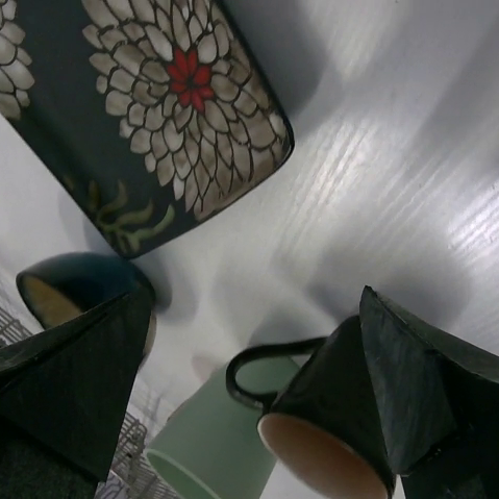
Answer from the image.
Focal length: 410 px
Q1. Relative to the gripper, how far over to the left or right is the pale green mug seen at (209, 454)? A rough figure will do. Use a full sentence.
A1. Laterally, the pale green mug seen at (209, 454) lies away from the gripper tips by 0.03 m left.

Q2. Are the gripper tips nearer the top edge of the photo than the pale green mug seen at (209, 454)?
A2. Yes.

